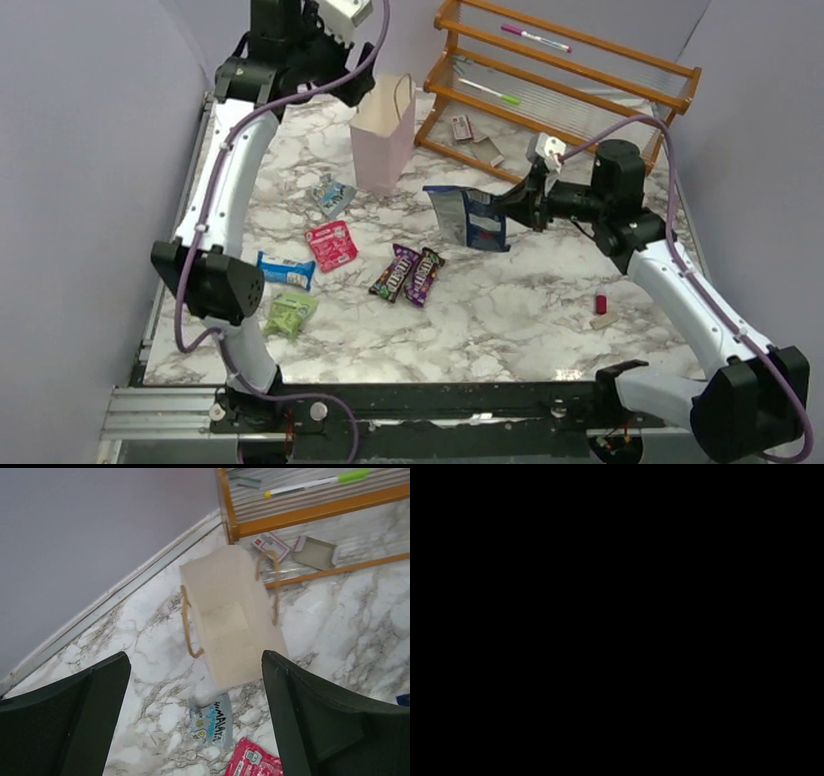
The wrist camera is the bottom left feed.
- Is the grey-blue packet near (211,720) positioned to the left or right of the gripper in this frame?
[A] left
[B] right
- B
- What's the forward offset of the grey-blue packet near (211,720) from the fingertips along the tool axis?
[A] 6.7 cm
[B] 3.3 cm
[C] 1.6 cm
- A
